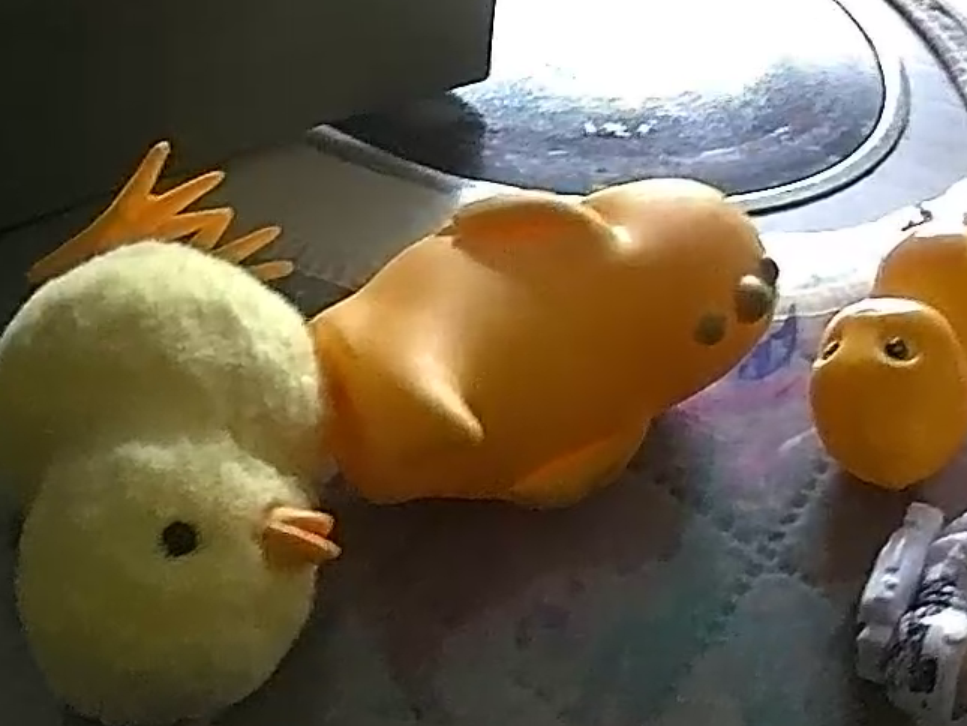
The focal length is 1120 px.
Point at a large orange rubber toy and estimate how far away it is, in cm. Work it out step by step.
Pixel: (544, 363)
Endpoints: (533, 192), (564, 502)
Size in the image = sqrt((564 - 533)^2 + (502 - 192)^2) = 312 px
True size: about 5.8 cm
Depth = focal length * true size / size in the image = 1120 * 5.8 / 312 = 20.8 cm
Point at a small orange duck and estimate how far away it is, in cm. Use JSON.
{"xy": [919, 378], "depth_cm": 20.3}
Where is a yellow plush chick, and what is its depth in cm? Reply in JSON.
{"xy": [155, 483], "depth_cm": 16.2}
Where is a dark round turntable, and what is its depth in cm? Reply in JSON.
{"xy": [679, 78], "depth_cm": 32.3}
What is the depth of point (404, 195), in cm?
27.5
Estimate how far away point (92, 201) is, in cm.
26.8
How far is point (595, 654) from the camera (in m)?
0.197
